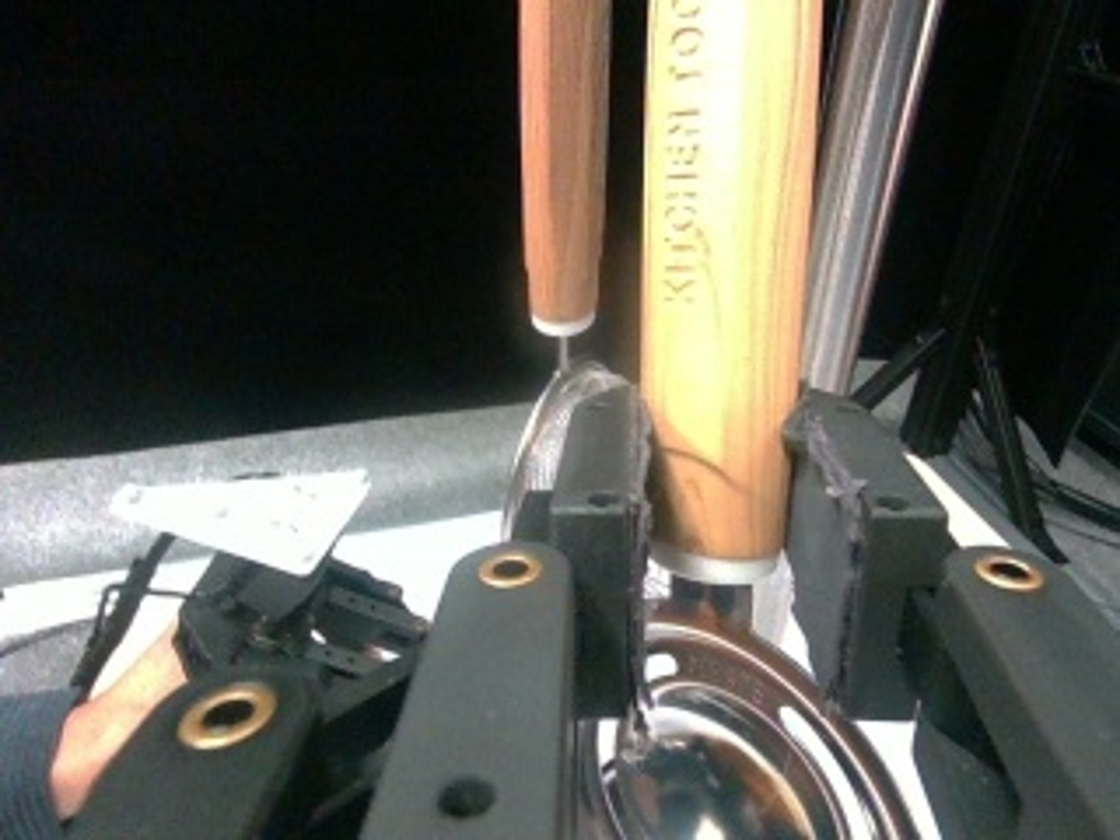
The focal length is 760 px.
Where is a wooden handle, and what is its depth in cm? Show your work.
Position in the image: (736, 47)
Endpoints: (646, 287), (803, 293)
Size in the image = √((803 − 646)² + (293 − 287)²) = 157 px
Actual size ≈ 2.0 cm
Depth = focal length × actual size / size in the image = 760 × 2.0 / 157 = 9.7 cm
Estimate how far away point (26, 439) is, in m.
1.139
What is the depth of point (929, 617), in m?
0.072
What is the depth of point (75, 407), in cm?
113.3
